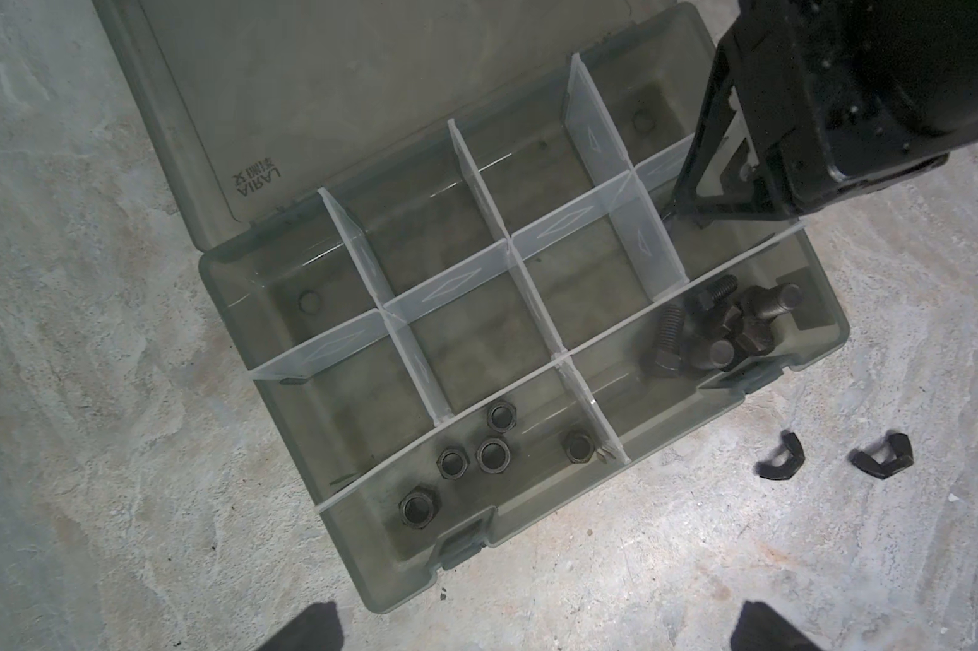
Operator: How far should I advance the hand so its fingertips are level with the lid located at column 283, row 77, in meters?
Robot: The gripper's remaining advance to be level with the lid located at column 283, row 77 is 0.252 m.
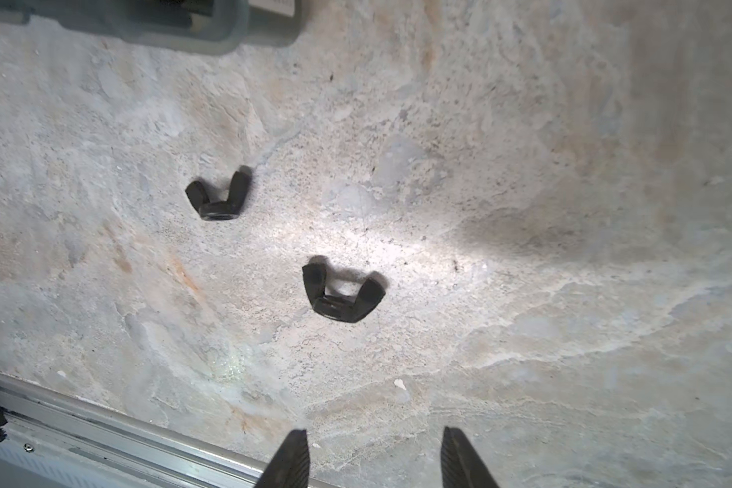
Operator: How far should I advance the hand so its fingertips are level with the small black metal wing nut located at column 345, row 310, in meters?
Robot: The gripper's remaining advance to be level with the small black metal wing nut located at column 345, row 310 is 0.072 m.
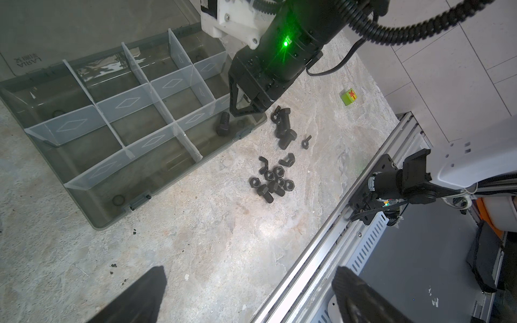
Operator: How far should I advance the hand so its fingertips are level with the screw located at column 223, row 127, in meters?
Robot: The gripper's remaining advance to be level with the screw located at column 223, row 127 is 0.267 m.
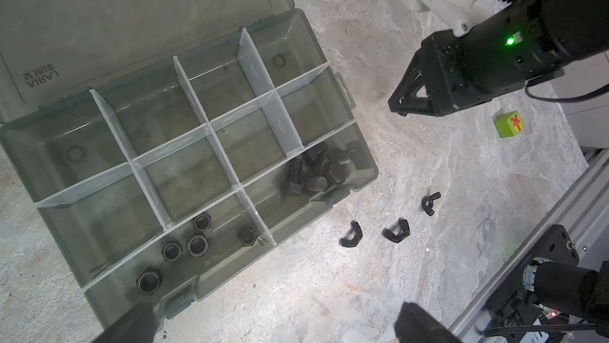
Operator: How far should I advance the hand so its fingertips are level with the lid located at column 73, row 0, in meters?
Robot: The gripper's remaining advance to be level with the lid located at column 73, row 0 is 0.243 m.
